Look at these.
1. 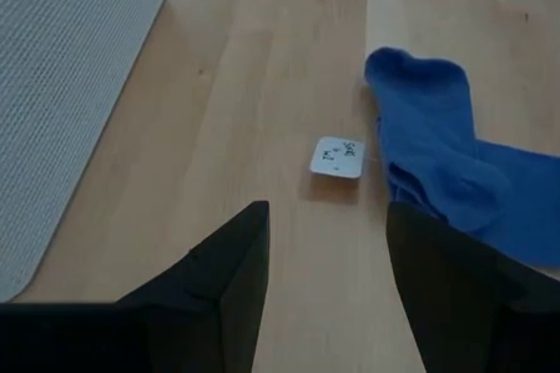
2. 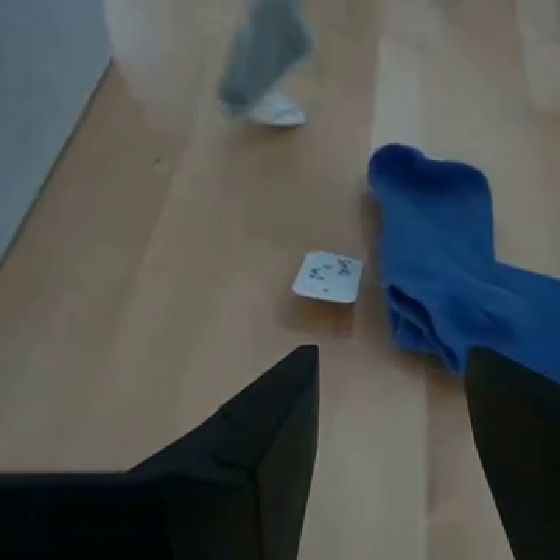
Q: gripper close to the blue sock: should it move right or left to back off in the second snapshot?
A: left
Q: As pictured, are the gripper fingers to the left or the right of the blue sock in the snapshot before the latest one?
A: left
